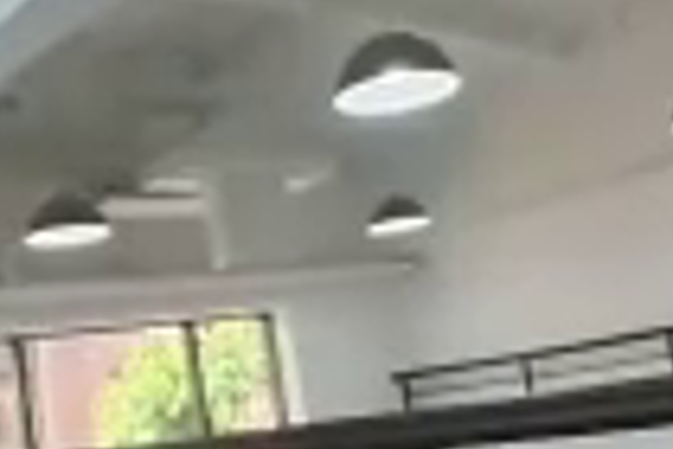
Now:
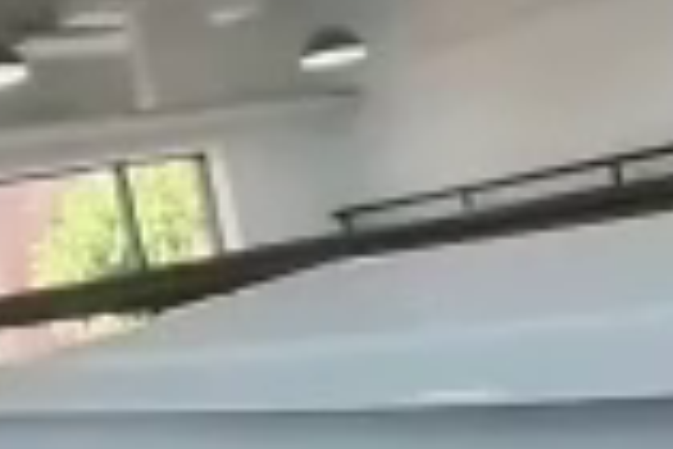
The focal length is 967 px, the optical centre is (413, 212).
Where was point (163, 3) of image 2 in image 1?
[240, 171]
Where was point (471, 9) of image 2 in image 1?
[533, 183]
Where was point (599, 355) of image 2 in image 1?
out of view
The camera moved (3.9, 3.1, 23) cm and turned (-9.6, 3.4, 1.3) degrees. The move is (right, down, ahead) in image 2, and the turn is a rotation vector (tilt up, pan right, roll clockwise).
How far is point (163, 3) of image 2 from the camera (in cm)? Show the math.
Match in image 1: (240, 171)
Lens distortion: too large to triangulate
Depth ≈ 576.8 cm
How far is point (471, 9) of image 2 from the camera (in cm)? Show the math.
Match in image 1: (533, 183)
Lens distortion: small
Corrected for the turn = (533, 183) rotated by (9.6, -3.4, -1.3) degrees = (474, 17)
Parallax in y = 17 - 9 = 8 px, too small to triangulate
Depth ≈ 666.1 cm
